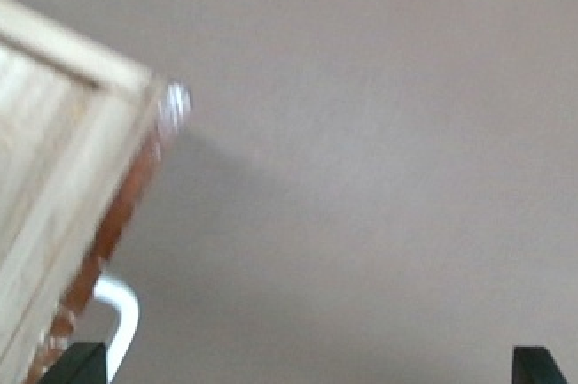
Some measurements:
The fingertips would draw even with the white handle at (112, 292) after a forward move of 24.4 cm.
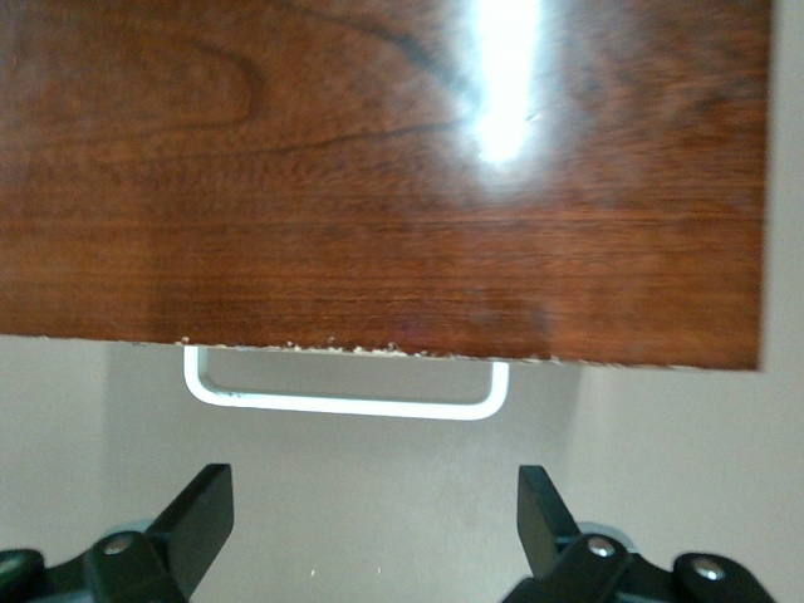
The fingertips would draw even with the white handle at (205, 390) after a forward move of 24.3 cm.
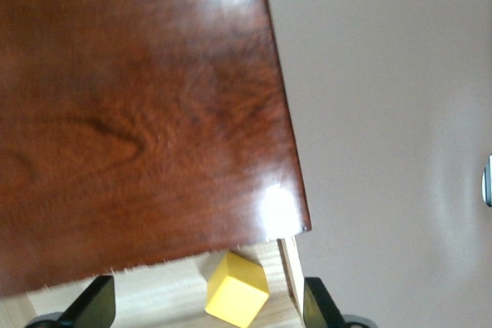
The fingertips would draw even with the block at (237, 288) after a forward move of 15.2 cm.
